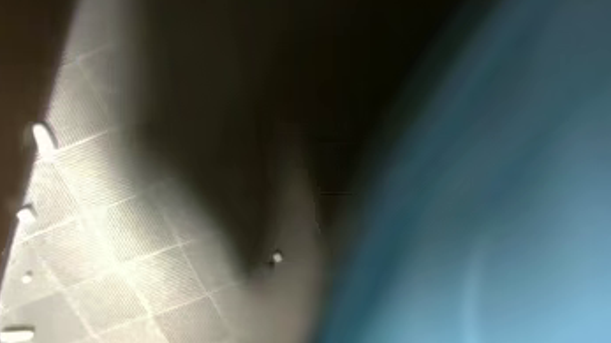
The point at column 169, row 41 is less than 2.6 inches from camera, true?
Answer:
No.
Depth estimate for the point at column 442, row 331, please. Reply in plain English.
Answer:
About 4.7 inches from the camera.
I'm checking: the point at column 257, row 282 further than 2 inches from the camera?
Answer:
Yes.
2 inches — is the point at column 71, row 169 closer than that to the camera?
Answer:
No.
